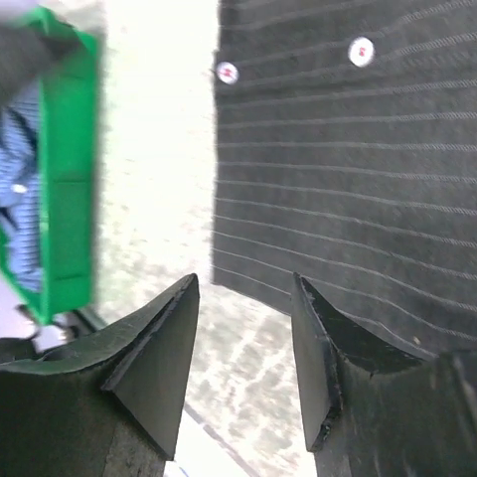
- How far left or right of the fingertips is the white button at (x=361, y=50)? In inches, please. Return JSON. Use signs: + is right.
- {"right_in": 2.2}
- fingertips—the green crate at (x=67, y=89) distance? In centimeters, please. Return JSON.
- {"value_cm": 40.1}
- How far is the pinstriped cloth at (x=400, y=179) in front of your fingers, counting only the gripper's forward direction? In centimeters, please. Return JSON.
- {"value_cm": 6.1}
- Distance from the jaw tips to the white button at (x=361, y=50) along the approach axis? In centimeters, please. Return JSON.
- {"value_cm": 11.6}
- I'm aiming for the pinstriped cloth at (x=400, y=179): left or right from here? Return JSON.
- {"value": "right"}
